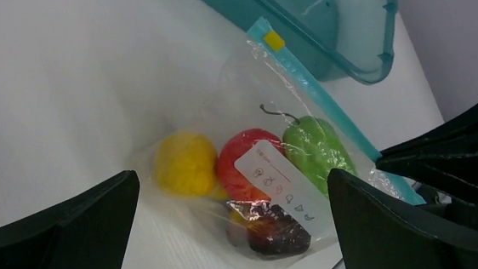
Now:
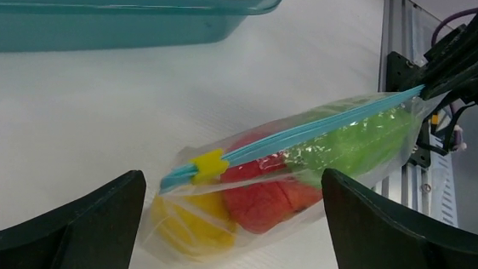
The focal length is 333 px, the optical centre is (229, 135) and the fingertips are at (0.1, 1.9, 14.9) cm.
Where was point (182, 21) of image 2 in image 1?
[303, 48]
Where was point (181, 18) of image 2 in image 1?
[305, 45]
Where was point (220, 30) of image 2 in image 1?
[321, 73]
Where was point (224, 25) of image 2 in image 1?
[325, 72]
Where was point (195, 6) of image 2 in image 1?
[317, 42]
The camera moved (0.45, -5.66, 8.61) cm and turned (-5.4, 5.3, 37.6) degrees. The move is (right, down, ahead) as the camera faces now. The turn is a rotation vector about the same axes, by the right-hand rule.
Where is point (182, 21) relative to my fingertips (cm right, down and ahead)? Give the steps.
Match in image 1: (303, 48)
Lens distortion: small
Without the rotation = (303, 48) rotated by (5.4, -5.3, -37.6) degrees = (195, -2)
Disparity in y = -2 - 21 = -23 px
Pixels from centre = -2 - 135 = -137 px
Depth = (focal length × move down - pixels from centre × move ahead) / disparity = (333 × (-5.66) - (-137) × 8.61) / (-23) = (-1884.78 - (-1179.57)) / (-23) = -705.21 / (-23) = 30.7 cm
Right of the camera = (x - centre x) × depth / focal length = (182 - 229) × 30.7 / 333 = -4.3 cm
Down from the camera = (y - centre y) × depth / focal length = (21 - 135) × 30.7 / 333 = -10.5 cm
From the fingertips = (right, down, depth) - fingertips = (-4.3, -10.5, 30.7) - (0.1, 1.9, 14.9) = (-4.4, -12.4, 15.8) cm
Between the fingers? no
